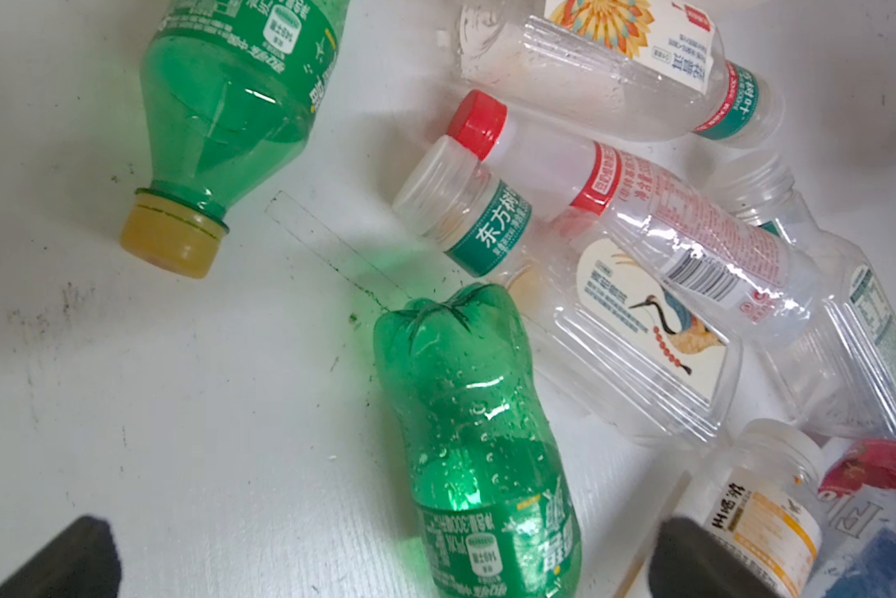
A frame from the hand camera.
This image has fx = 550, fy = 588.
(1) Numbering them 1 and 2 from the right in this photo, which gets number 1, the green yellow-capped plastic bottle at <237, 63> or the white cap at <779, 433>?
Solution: the white cap
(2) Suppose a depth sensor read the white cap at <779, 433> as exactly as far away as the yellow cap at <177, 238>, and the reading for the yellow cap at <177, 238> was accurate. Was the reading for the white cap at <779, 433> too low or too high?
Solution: too low
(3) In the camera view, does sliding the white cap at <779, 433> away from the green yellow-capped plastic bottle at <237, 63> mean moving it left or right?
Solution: right
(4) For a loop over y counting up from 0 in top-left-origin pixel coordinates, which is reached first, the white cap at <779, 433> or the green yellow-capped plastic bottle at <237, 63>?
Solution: the green yellow-capped plastic bottle
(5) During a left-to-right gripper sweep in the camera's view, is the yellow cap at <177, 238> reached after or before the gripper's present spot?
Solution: before
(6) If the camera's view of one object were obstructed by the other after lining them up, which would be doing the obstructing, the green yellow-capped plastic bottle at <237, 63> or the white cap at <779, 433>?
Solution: the green yellow-capped plastic bottle
